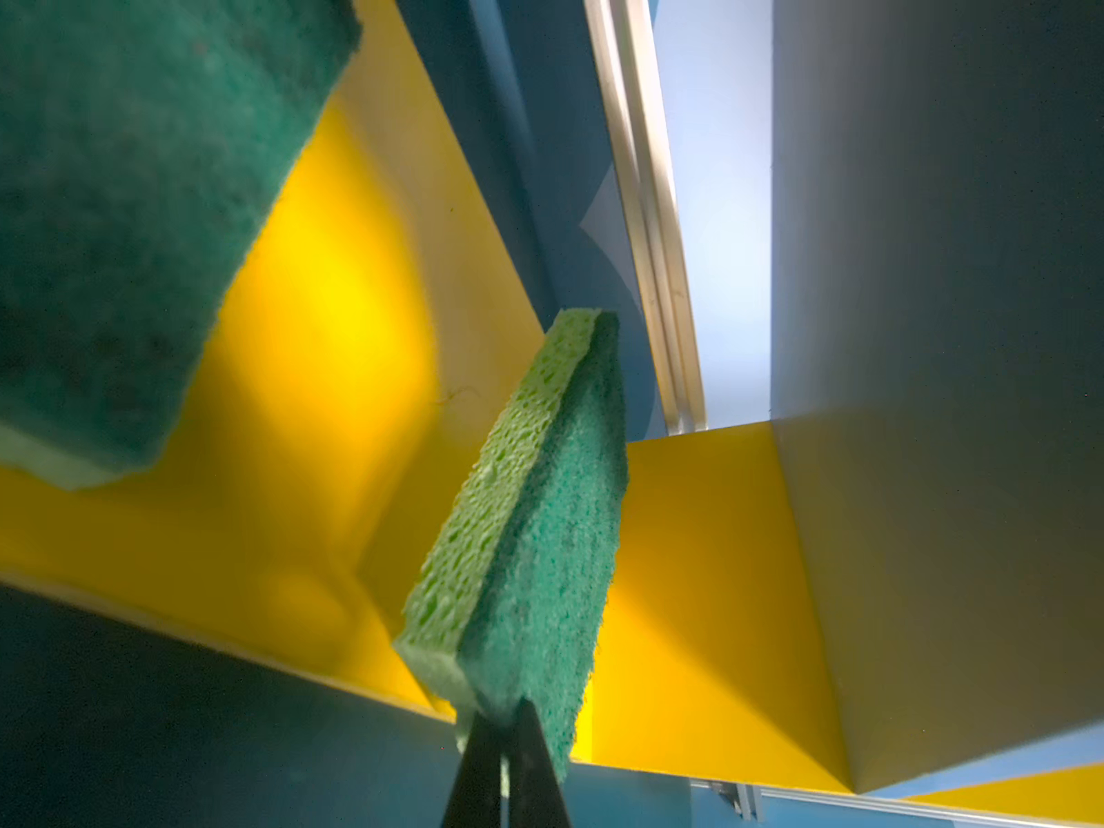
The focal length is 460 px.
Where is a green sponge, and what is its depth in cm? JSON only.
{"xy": [504, 608], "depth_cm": 8.3}
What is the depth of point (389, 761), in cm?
13.2
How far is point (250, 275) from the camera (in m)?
0.10
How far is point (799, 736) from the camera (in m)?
0.22
